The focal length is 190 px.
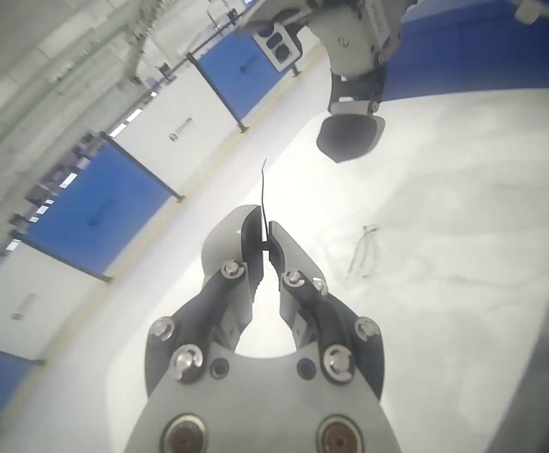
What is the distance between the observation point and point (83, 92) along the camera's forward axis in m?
2.738

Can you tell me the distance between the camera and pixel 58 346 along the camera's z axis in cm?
233.3

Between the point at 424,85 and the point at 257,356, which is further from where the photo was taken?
the point at 424,85

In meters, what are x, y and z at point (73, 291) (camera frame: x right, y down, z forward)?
(-2.302, 0.802, 2.311)

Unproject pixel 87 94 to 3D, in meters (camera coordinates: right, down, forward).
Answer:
(-2.542, -1.878, 2.761)

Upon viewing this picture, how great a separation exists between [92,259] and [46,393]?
1.320 meters

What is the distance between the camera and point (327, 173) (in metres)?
0.491

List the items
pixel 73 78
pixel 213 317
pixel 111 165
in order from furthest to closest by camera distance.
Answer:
pixel 73 78 → pixel 111 165 → pixel 213 317

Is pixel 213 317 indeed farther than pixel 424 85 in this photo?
No

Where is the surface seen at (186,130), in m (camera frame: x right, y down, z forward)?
(-1.012, -1.241, 2.512)

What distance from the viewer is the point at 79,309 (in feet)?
7.864

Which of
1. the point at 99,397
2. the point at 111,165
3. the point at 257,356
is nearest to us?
the point at 257,356

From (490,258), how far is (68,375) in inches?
118.34

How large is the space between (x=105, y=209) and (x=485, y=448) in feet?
9.491

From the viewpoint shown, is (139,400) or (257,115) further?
(257,115)

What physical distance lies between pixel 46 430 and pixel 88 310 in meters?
1.069

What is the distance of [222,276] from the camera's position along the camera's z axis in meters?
0.084

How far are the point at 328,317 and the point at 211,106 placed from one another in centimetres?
308.7

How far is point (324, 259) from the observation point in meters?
0.352

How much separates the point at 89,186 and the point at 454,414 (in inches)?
113.85

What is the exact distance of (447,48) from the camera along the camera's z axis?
39.6 centimetres

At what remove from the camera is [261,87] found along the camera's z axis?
2878 millimetres

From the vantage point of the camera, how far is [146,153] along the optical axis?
92.92 inches
